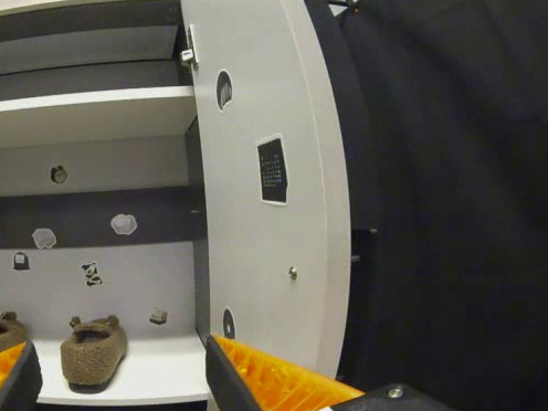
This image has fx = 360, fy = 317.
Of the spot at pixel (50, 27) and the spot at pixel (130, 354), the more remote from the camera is the spot at pixel (130, 354).
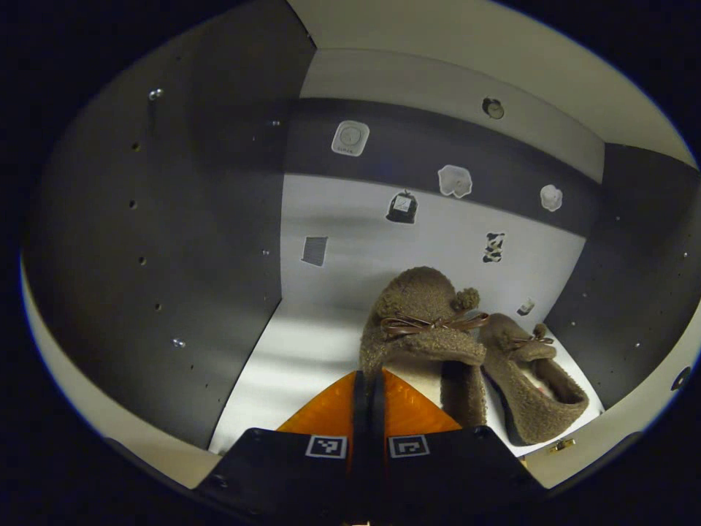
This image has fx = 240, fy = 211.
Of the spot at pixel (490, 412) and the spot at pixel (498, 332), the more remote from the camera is the spot at pixel (498, 332).
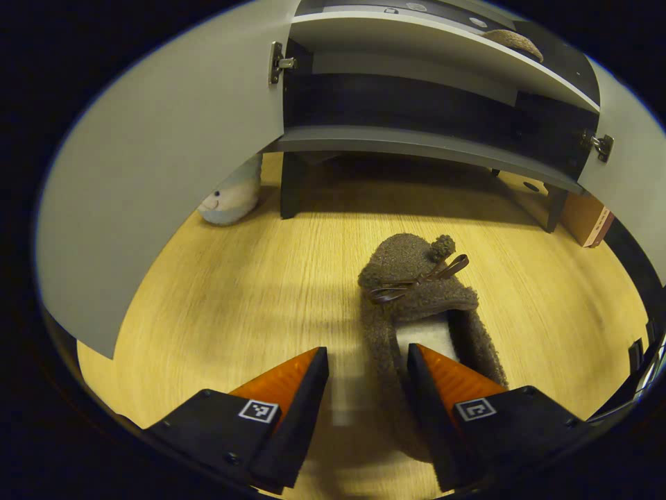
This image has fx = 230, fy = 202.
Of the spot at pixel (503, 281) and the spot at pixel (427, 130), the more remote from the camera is the spot at pixel (427, 130).
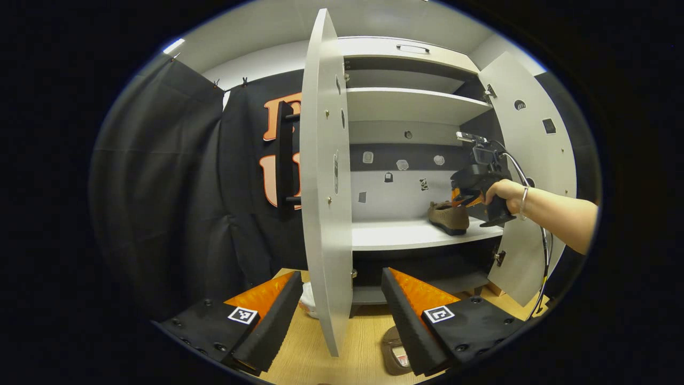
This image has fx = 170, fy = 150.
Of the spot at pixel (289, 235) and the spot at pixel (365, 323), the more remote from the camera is the spot at pixel (289, 235).
